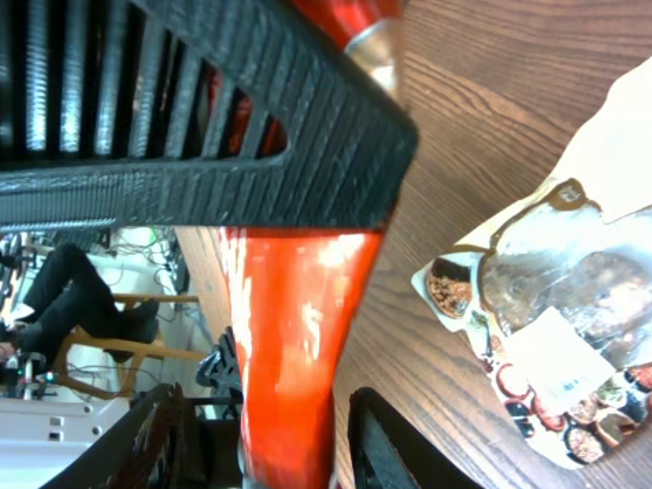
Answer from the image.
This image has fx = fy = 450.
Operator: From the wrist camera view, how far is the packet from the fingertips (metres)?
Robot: 0.238 metres
